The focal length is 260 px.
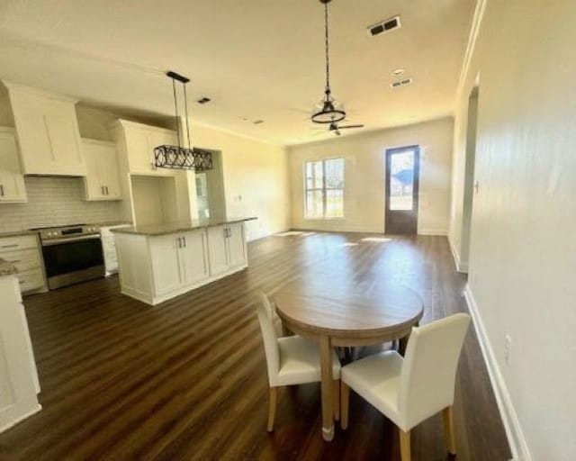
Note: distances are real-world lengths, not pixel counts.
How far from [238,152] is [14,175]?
446 cm

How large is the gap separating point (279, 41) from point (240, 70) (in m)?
0.85

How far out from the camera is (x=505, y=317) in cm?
165

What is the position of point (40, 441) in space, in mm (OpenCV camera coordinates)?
(-1426, 1214, 1516)

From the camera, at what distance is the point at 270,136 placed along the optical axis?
7609 mm

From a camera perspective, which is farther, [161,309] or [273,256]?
[273,256]

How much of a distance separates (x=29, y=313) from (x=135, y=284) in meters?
1.20

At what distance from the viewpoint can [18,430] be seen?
1591mm

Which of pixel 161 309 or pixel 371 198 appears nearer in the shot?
pixel 161 309

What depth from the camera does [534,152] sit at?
1.25 m

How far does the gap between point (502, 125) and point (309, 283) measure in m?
1.73

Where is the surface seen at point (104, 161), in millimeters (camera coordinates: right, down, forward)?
(-3374, -1269, 4855)

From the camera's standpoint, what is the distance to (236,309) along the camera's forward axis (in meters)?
3.15

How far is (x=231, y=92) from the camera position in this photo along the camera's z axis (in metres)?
4.34

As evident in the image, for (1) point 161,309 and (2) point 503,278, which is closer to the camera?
(2) point 503,278

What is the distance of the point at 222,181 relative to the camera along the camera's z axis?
6715 millimetres

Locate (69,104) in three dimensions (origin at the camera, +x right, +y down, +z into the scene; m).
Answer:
(-3.52, -2.03, 4.25)

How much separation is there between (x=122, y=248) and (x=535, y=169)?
4.25 m

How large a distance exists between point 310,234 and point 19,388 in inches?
277

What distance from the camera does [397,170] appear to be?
748 centimetres

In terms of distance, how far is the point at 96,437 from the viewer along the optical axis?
59.9 inches

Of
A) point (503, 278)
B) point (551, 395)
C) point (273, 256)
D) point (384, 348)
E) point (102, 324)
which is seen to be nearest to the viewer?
point (551, 395)

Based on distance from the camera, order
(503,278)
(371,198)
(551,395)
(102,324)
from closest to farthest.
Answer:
(551,395) → (503,278) → (102,324) → (371,198)
